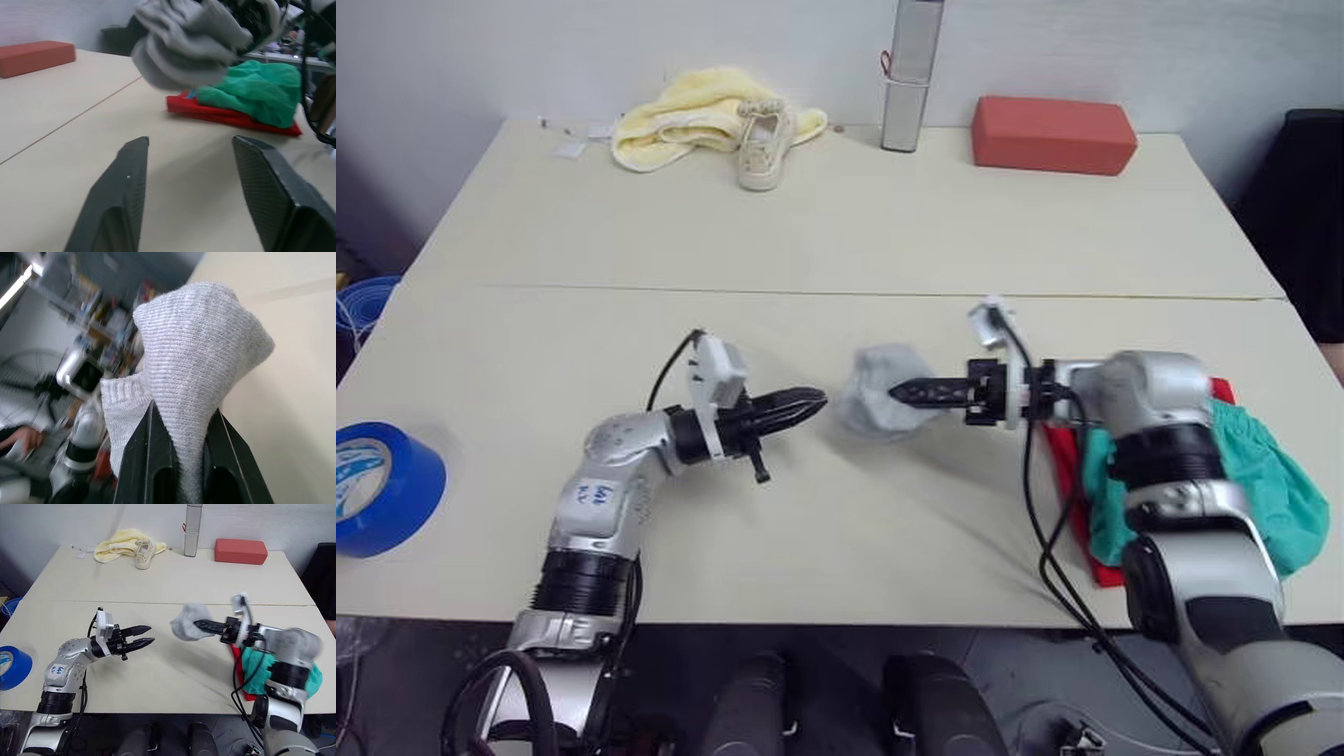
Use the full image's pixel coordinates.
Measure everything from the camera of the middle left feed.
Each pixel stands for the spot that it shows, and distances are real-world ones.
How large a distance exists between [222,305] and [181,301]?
0.013 meters

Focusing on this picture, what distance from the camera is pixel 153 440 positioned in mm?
57

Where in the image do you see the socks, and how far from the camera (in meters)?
(194, 357), 0.062 meters

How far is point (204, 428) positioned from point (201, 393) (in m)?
0.011

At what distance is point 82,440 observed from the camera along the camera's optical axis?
1.147ft

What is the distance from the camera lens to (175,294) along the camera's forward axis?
69 mm

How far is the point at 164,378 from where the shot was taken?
0.211ft

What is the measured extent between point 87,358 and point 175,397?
230 millimetres

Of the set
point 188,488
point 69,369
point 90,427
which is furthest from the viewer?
point 90,427

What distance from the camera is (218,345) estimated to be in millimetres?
62

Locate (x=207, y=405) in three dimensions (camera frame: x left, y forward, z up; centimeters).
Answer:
(-1.2, 6.2, -0.9)

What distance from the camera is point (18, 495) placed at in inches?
12.20

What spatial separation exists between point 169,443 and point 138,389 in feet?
0.207

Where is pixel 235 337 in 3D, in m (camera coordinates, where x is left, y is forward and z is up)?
(-0.021, 0.063, 0.012)

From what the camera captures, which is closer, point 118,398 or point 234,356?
point 234,356

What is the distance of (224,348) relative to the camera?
6.3cm

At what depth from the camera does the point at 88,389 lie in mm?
276

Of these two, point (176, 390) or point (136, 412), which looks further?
point (136, 412)
